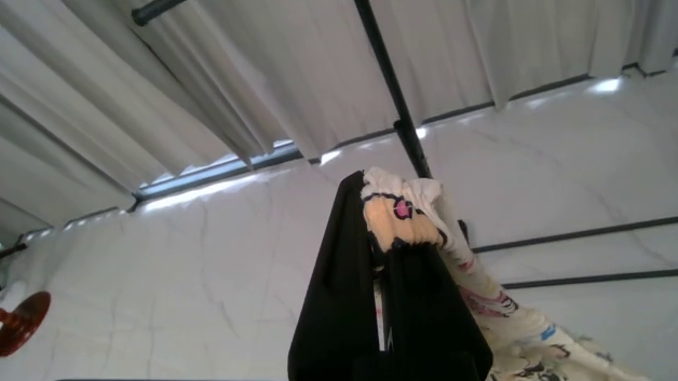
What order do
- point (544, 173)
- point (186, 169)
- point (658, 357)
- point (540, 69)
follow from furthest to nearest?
1. point (186, 169)
2. point (540, 69)
3. point (544, 173)
4. point (658, 357)

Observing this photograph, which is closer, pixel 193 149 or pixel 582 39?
pixel 582 39

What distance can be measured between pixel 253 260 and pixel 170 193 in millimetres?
970

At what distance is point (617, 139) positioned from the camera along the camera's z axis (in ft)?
4.180

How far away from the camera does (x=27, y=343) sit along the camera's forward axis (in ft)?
6.701

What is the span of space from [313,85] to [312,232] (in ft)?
2.230

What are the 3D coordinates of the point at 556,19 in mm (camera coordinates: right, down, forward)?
(836, -655, 1335)

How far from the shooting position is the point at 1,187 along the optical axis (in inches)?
90.25

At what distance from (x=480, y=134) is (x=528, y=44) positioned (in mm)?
396

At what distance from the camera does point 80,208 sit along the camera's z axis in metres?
2.451

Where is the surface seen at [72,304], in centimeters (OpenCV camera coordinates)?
(-158.7, 68.5, 206.3)

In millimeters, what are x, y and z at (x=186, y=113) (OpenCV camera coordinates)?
(-713, -359, 1635)

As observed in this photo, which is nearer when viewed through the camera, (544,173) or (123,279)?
(544,173)

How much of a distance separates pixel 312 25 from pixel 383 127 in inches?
24.18

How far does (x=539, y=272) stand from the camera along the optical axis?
112.4 cm

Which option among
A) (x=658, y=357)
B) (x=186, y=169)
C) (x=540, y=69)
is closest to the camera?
(x=658, y=357)

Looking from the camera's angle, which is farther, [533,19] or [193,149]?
[193,149]

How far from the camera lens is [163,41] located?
147.6cm

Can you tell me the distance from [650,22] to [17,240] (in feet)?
13.672

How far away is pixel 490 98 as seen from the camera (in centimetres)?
158.3

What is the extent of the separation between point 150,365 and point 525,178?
178.9 cm

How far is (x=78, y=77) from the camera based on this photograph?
1.710 meters

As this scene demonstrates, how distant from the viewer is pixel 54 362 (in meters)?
1.854
